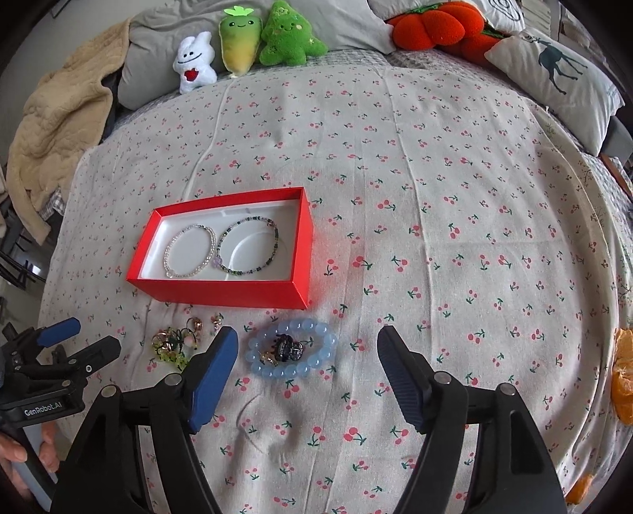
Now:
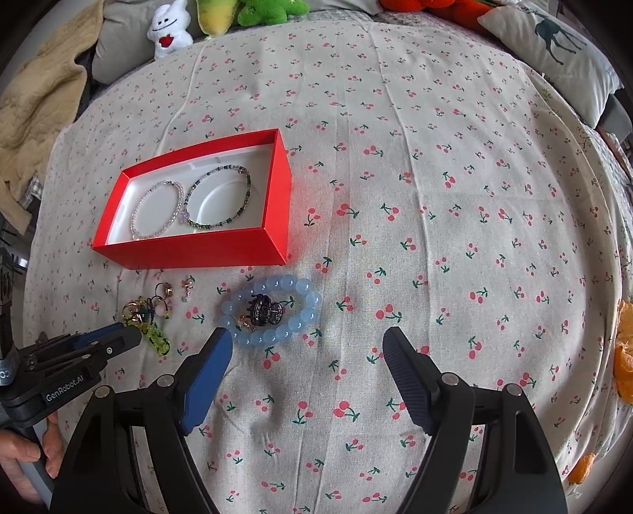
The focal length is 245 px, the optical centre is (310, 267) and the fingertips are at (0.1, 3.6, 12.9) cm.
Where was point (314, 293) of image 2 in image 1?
[331, 335]
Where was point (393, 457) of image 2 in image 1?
[394, 477]
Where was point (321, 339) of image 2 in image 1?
[335, 374]
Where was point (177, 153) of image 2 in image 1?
[209, 200]
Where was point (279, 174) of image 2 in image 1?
[304, 230]
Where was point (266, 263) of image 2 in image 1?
[289, 307]
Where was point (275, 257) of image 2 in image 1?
[298, 303]
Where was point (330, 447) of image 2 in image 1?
[339, 467]
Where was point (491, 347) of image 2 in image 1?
[487, 382]
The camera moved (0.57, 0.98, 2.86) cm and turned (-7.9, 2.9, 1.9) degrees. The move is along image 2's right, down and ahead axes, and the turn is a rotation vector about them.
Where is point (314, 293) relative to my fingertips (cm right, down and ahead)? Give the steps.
In image 1: (331, 335)
Lens distortion: small
With the camera's turn undone = (331, 335) rotated by (7.9, -2.9, -1.9) degrees = (320, 299)
Shift in x = 320 − 314 = 6 px, too small to triangulate
Depth by eye ≈ 18.2 cm
Right of the camera = (x − centre x) × depth / focal length = (314 − 310) × 18.2 / 245 = 0.3 cm
Down from the camera = (y − centre y) × depth / focal length = (293 − 267) × 18.2 / 245 = 1.9 cm
From the fingertips = (right, down, depth) − fingertips = (0.3, 1.9, 18.2) − (0.1, 3.6, 12.9) = (0.2, -1.7, 5.3) cm
Between the fingers? no
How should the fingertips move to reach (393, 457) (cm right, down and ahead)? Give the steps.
In image 1: (394, 477)
Lens distortion: too large to triangulate
Depth by eye ≈ 13.1 cm
Right of the camera ≈ 6.1 cm
Down from the camera ≈ 13.9 cm
From the fingertips = (right, down, depth) − fingertips = (6.1, 13.9, 13.1) − (0.1, 3.6, 12.9) = (6.0, 10.3, 0.2) cm
Between the fingers? no
